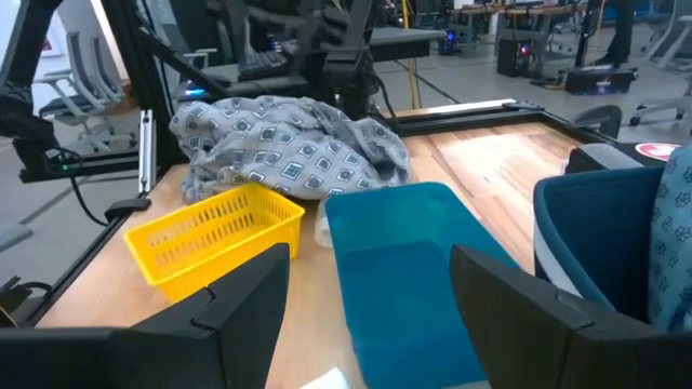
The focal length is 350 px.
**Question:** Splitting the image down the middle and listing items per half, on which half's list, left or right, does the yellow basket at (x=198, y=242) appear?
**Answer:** left

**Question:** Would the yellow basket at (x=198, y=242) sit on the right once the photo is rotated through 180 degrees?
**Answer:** yes

